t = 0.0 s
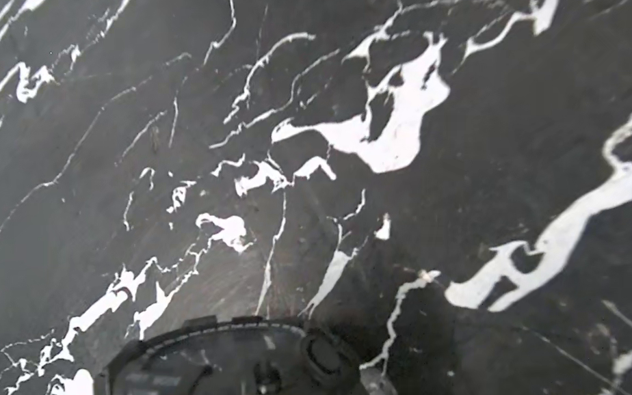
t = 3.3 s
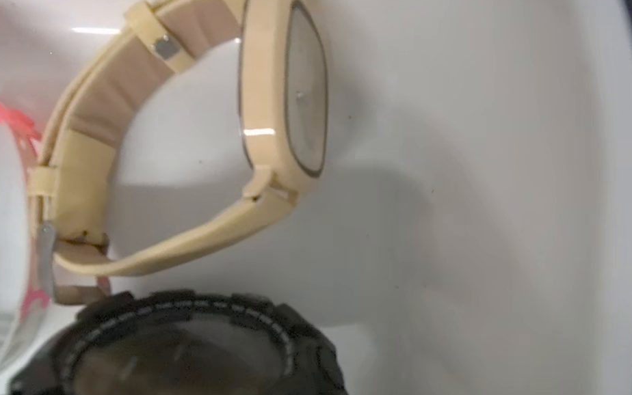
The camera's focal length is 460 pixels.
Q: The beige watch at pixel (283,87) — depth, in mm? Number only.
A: 82
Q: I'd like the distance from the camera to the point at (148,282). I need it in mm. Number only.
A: 113
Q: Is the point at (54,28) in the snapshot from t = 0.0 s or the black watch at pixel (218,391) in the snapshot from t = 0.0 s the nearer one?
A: black watch at pixel (218,391) in the snapshot from t = 0.0 s
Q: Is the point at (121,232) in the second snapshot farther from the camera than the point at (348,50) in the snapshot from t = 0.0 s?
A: no
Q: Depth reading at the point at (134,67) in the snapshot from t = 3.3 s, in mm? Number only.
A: 105
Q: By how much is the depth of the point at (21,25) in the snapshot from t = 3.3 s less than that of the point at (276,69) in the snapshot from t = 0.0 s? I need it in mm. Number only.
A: 52
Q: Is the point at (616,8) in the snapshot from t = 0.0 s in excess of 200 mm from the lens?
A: no
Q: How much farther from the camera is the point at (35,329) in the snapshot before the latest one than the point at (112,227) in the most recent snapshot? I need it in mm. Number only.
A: 68
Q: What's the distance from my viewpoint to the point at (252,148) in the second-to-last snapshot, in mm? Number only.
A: 153
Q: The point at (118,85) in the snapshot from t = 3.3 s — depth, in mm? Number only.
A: 105
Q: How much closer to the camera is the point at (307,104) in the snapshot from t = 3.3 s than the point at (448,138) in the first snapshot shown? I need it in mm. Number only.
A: 32
